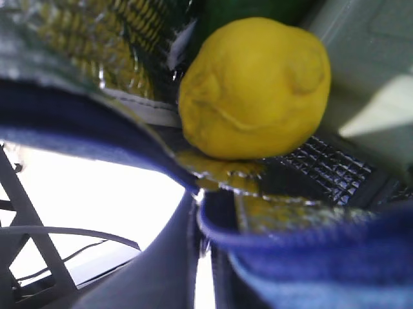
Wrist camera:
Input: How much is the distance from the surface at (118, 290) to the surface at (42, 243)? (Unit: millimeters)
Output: 402
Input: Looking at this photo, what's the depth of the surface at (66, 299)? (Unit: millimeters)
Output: 433
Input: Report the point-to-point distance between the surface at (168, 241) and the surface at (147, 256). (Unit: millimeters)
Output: 8
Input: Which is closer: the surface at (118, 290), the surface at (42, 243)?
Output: surface at (118, 290)
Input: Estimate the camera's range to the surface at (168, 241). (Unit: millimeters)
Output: 81
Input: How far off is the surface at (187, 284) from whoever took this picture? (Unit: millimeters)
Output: 63
